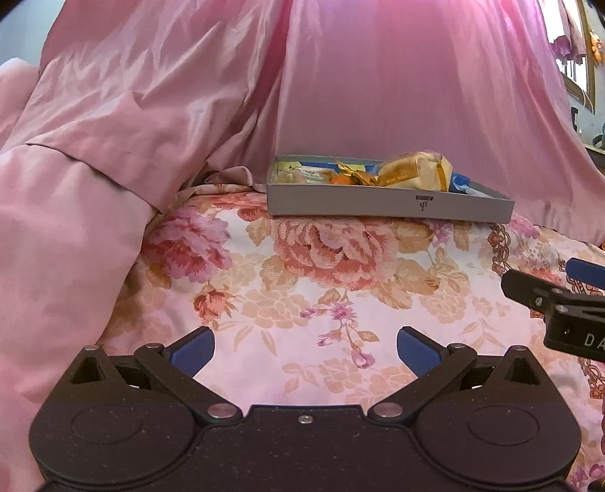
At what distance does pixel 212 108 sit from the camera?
37.4 cm

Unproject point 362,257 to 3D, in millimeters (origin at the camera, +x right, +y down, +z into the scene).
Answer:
(66, -4, 330)

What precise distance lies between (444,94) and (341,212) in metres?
0.53

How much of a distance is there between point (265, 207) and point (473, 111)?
0.63 metres

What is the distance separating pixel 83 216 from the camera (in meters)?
0.18

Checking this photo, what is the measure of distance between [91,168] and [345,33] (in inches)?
19.47

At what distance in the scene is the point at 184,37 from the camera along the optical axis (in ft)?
1.32

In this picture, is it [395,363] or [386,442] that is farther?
[395,363]

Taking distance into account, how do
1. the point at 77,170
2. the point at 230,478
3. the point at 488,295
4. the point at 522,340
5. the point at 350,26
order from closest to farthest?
the point at 230,478
the point at 77,170
the point at 522,340
the point at 488,295
the point at 350,26

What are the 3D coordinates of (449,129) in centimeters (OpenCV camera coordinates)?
(35.6, -32.8, 58.6)

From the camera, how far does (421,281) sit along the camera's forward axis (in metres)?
0.32

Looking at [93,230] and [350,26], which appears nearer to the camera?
[93,230]

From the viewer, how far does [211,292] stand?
11.29 inches

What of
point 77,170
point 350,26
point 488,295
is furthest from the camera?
point 350,26

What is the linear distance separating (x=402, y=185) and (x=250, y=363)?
26.4 cm

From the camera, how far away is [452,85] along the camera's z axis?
1.792ft

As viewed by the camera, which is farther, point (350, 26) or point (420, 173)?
point (350, 26)

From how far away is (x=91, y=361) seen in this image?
7.4cm

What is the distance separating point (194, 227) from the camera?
0.31 meters

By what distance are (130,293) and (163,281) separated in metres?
0.04

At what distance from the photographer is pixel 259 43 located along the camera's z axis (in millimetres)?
410

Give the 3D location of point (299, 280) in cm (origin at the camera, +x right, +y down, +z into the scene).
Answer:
(-0.7, 2.1, 30.8)

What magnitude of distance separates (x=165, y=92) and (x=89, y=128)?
0.21 m
